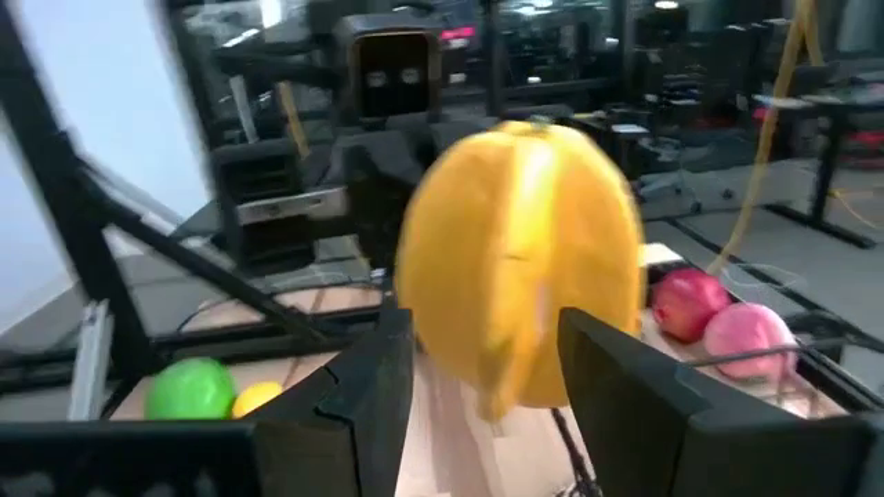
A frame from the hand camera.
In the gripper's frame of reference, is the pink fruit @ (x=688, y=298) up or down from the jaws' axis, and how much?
Move the gripper 16.4 centimeters down.
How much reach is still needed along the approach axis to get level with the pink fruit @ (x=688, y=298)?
33.6 centimeters from the fingertips.
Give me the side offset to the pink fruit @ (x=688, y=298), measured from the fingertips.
From here, 24.6 centimeters to the right.
